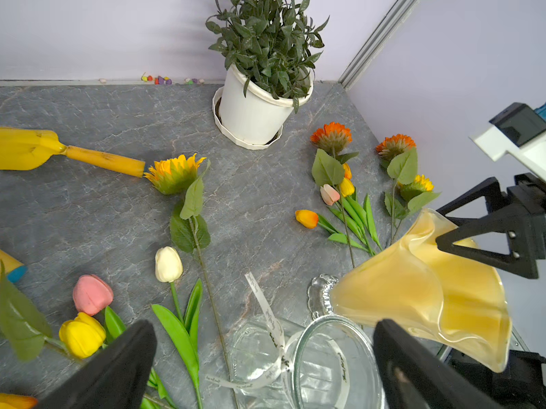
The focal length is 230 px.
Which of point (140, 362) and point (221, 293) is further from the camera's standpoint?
point (221, 293)

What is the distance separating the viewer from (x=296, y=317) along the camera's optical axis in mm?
390

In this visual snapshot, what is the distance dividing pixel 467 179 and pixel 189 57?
747 mm

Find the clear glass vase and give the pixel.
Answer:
(312,361)

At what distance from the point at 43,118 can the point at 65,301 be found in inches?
10.48

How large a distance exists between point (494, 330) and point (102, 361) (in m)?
0.329

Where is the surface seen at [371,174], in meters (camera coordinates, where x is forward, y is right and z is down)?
(0.655, 0.271, -0.079)

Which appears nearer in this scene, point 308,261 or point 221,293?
point 221,293

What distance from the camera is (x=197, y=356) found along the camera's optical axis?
0.296 meters

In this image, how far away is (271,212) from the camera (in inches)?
17.79

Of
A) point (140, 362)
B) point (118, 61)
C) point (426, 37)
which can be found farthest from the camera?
point (426, 37)

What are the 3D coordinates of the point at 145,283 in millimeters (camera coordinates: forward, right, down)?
(311, -178, 103)

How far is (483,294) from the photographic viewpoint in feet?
0.834

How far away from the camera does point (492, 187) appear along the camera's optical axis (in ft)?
0.889

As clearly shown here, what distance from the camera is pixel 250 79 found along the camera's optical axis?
14.25 inches

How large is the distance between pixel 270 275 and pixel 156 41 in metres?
0.458

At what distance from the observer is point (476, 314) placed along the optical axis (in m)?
0.252

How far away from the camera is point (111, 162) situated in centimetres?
33.0
